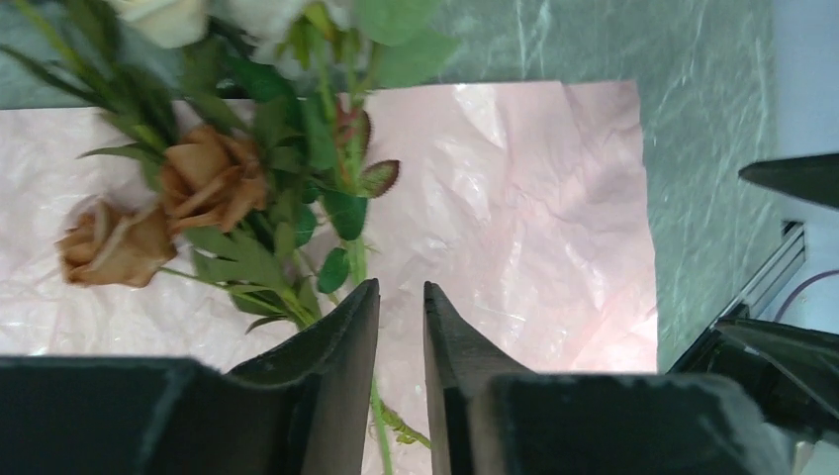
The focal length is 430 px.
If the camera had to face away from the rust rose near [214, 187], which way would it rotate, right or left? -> Right.
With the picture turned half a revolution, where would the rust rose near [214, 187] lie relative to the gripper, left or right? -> Right.
